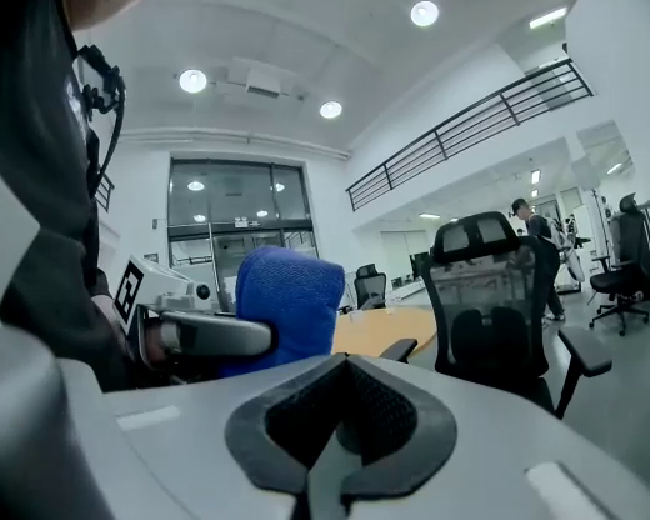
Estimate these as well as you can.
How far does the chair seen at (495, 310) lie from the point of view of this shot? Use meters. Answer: 0.55
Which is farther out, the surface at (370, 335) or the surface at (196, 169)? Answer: surface at (196, 169)
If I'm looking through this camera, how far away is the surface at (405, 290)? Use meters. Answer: 6.43
